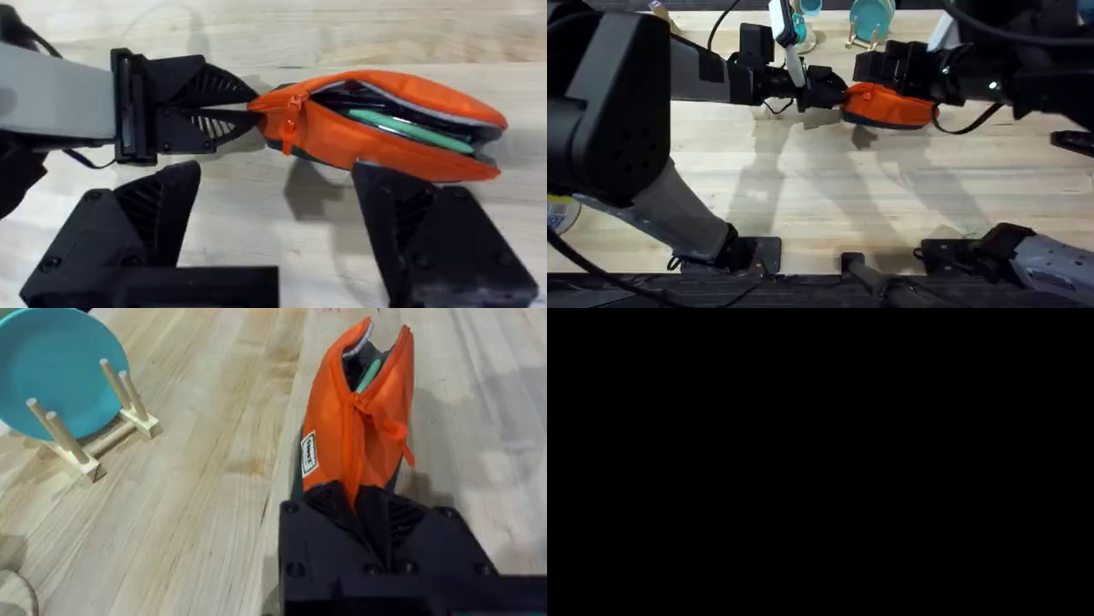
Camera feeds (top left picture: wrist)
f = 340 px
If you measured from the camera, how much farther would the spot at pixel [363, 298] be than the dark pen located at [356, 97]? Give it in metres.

0.071 meters.

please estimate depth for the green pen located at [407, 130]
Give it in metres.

0.294 meters.

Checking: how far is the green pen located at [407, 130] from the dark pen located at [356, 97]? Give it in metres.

0.055 meters.

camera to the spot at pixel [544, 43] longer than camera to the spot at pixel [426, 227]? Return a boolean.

True

